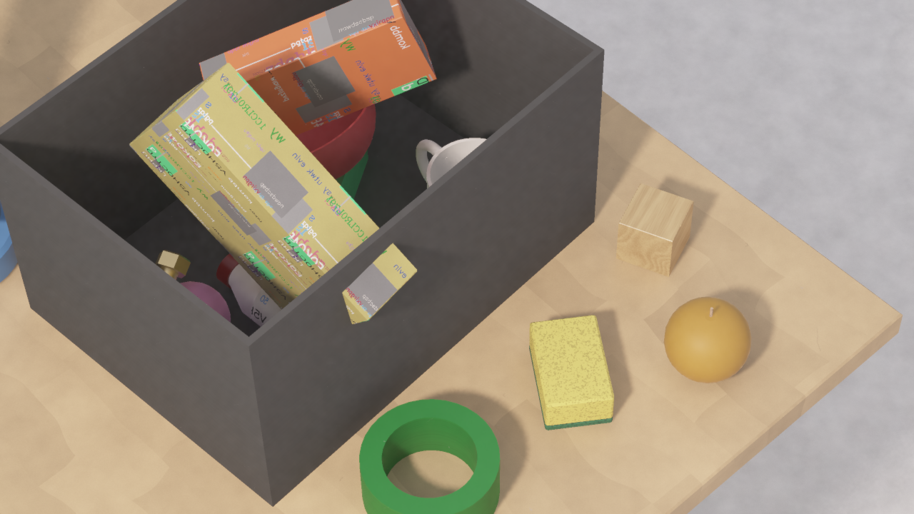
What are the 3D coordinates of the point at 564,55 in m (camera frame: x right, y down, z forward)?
(0.089, -0.167, 1.773)

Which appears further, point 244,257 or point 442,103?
point 442,103

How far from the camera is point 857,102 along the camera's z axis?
10.255ft

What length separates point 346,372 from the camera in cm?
170.1

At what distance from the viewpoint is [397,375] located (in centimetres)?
177.4

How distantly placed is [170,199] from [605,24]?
142.6 cm

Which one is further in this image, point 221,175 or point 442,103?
point 442,103

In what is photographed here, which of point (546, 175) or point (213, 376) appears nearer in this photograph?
point (213, 376)

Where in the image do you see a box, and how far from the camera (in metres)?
(333, 63), 1.752 metres

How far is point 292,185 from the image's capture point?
1.62m

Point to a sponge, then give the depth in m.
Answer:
(570, 373), 1.765 m

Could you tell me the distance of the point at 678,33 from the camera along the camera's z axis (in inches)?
126.62

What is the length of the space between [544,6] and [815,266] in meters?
1.44

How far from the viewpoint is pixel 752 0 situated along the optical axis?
325.8 centimetres

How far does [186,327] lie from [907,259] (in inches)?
61.28

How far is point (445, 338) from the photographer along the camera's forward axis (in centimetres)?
180.7

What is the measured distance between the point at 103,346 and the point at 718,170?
4.728ft

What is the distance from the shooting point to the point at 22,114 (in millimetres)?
1703

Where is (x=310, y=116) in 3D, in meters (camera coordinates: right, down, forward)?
(-0.123, -0.118, 1.802)
